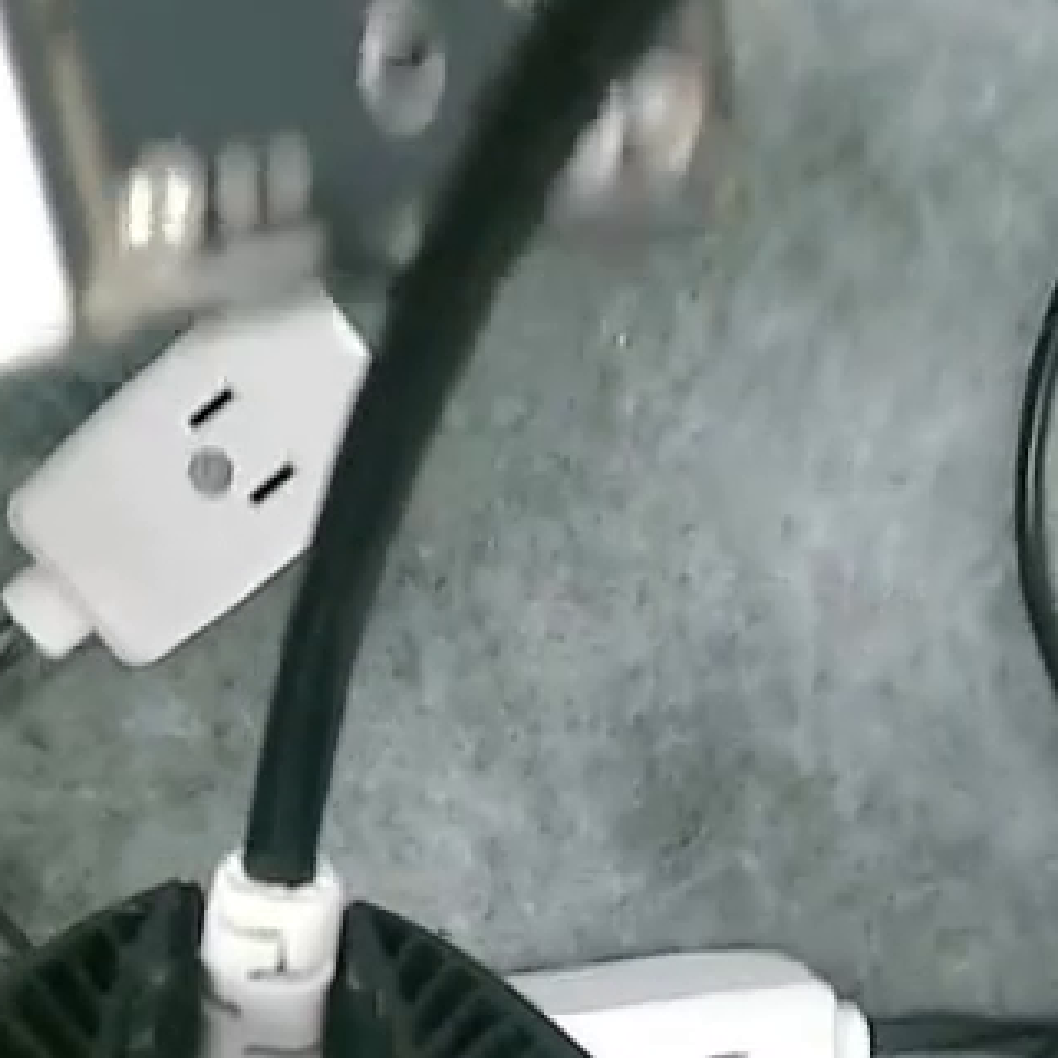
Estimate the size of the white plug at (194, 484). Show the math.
Actual size: about 5.8 cm
Edge pixels: (27, 628), (360, 343)
Size in pixels = sqrt((360 - 27)^2 + (628 - 343)^2) = 438 px
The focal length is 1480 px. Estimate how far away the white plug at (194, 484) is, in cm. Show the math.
Depth = focal length * actual size / size in pixels = 1480 * 5.8 / 438 = 19.6 cm
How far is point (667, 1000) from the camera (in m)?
0.205
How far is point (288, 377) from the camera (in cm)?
19.4
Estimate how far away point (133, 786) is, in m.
0.216
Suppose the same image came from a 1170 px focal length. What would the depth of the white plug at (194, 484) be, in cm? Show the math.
Depth = focal length * actual size / size in pixels = 1170 * 5.8 / 438 = 15.5 cm
